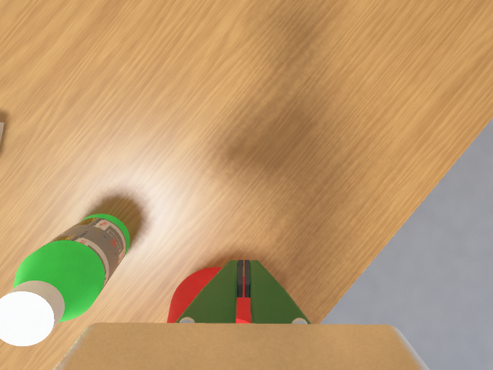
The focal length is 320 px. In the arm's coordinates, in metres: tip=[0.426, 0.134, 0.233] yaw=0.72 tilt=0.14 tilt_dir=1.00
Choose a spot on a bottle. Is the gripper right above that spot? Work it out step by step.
Bottle: at (62, 278)
Going straight down, the gripper lands at: (225, 209)
Error right in the image ≈ -0.102 m
Error up in the image ≈ -0.014 m
Image right, in the arm's axes = (cos(yaw), sin(yaw)) = (cos(0.72), sin(0.72)) = (0.752, 0.659)
Image up, in the arm's axes = (-sin(yaw), cos(yaw)) = (-0.659, 0.752)
Move = error right × image right + error up × image up = -0.102 × (0.752, 0.659) + (-0.014) × (-0.659, 0.752) = (-0.067, -0.078) m
Target = tip + move = (0.426, 0.134) + (-0.067, -0.078) = (0.359, 0.056) m
Length of the move = √((-0.067)² + (-0.078)²) = 0.103 m
Lined up (within 0.02 m)? 0.103 ≥ 0.02, so no
